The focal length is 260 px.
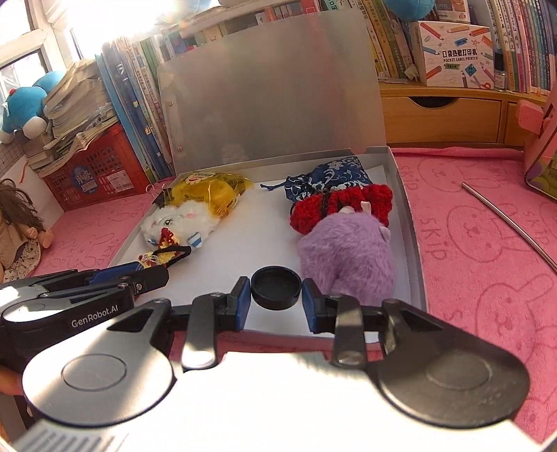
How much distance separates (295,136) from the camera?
0.33 meters

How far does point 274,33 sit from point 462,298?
1.176 ft

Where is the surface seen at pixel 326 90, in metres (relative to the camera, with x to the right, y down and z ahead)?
(0.063, -0.165, 0.293)

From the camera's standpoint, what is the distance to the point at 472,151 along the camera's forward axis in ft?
0.89

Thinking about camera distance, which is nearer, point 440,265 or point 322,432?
point 322,432

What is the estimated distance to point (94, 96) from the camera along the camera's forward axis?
0.33 meters

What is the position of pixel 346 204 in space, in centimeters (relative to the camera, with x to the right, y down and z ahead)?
(5.8, -1.4, 20.8)

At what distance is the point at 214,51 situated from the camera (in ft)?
1.00

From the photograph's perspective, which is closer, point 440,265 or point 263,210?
point 440,265

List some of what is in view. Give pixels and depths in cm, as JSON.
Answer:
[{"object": "black cap", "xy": [276, 287], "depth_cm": 15.0}, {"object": "purple plush", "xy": [348, 257], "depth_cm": 17.1}]

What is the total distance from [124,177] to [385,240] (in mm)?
470

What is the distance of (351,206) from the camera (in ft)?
0.67

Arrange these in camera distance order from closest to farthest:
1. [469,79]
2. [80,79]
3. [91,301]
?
[91,301]
[469,79]
[80,79]

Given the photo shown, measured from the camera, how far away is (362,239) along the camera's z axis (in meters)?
0.17

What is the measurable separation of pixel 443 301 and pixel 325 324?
133mm

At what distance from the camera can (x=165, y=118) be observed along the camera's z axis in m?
0.36

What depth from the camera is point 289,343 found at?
6.25 inches

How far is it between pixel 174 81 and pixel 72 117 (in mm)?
241
